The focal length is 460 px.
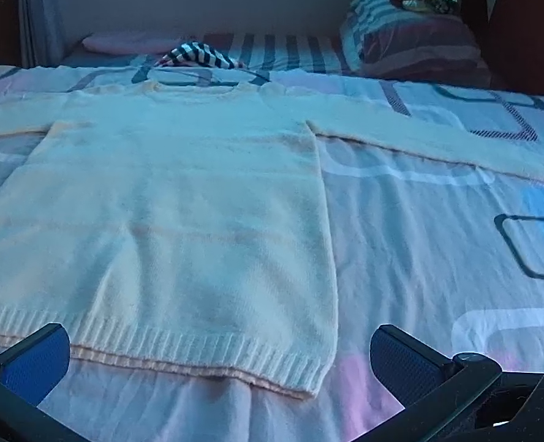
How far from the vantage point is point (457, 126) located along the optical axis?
26.54 inches

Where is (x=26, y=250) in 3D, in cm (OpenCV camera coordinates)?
(-22.8, 2.8, 38.3)

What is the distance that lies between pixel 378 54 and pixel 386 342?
1670 mm

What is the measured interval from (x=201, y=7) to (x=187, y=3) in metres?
0.07

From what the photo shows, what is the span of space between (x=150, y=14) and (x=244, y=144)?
76.14 inches

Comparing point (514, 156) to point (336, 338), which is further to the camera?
point (514, 156)

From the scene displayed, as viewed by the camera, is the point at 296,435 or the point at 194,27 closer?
the point at 296,435

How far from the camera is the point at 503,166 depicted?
57.0 centimetres

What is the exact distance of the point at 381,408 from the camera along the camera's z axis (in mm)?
285

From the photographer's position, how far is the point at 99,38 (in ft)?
6.41

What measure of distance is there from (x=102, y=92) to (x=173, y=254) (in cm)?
46.6

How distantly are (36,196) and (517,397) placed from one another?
49.2 cm

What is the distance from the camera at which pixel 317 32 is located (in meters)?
2.19

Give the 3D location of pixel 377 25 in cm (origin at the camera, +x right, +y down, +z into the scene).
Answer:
(42.4, -75.6, 164.2)

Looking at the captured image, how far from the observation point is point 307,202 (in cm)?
47.0

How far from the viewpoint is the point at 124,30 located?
215.9 centimetres

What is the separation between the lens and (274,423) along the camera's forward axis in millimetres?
272

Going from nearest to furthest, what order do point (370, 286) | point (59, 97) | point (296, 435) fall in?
point (296, 435) → point (370, 286) → point (59, 97)

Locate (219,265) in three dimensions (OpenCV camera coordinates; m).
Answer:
(-0.044, 0.038, 0.387)

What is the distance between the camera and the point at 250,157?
544 millimetres

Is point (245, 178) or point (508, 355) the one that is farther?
point (245, 178)

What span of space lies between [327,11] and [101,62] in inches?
44.64

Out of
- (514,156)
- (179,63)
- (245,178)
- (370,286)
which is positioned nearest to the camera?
(370,286)
